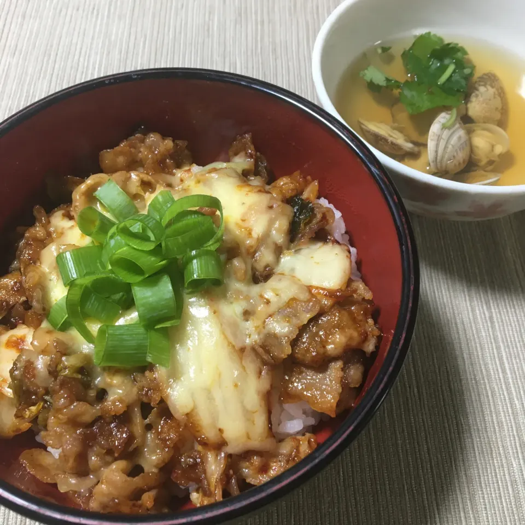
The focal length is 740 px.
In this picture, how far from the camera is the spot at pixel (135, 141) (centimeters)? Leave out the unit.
28.7

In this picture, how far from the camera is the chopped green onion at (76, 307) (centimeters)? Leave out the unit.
23.9

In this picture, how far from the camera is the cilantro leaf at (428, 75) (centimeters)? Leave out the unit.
34.1

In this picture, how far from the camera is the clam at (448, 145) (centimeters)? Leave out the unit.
30.8

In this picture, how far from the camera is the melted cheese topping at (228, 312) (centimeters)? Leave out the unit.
24.1

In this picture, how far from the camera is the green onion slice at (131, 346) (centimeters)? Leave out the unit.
23.4

